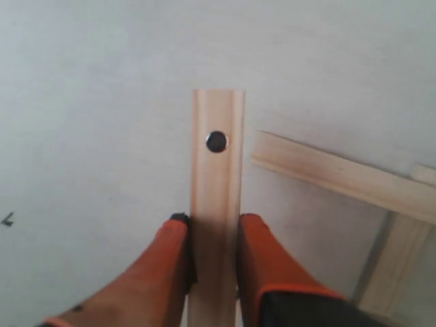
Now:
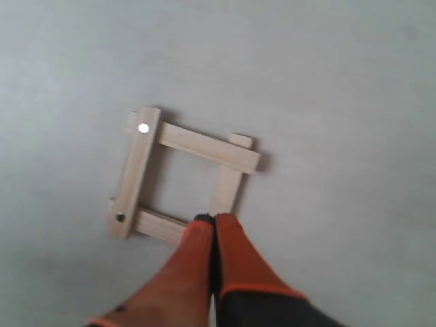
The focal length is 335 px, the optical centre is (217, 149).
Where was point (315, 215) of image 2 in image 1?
out of view
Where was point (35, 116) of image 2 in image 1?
[99, 103]
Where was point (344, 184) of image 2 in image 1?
out of view
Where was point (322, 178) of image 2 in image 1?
out of view
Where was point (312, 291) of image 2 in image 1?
out of view
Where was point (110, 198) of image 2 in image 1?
hidden
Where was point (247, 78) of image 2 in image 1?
out of view
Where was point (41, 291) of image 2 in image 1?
out of view
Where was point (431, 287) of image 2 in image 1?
out of view
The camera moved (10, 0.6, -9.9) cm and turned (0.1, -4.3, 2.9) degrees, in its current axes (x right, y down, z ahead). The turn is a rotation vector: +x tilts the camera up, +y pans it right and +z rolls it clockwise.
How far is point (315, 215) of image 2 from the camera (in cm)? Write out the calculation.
In image 1: out of view, so can't triangulate
Estimated depth ≈ 27.1 cm
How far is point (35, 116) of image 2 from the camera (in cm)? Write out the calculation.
In image 1: (99, 103)
Lens distortion: small
With the camera's turn undone = (99, 103) rotated by (-0.1, 4.3, -2.9) degrees = (125, 110)
Shift in x = 125 - 35 = 90 px
Pixels from centre = 125 - 217 = -92 px
Depth = (focal length * move right - pixels from centre * move ahead) / shift = (335 * 10 - (-92) * (-9.9)) / 90 = (3350 - 910.8) / 90 = 2439.2 / 90 = 27.1 cm
